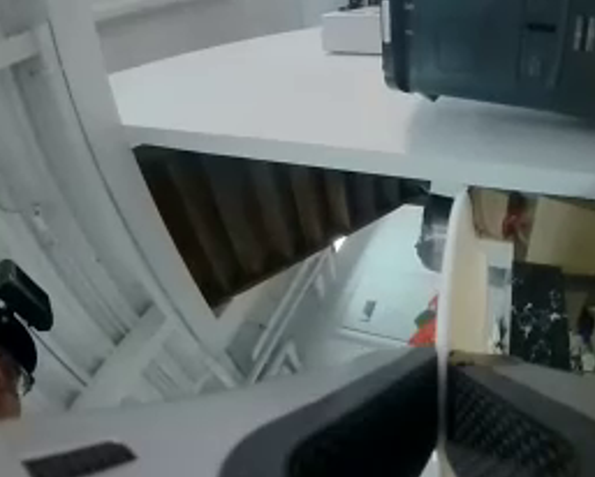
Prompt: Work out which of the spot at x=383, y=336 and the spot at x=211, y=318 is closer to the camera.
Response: the spot at x=211, y=318

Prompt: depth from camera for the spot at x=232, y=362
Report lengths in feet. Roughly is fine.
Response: 9 feet

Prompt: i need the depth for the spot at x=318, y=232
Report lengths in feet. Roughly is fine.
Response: 9 feet

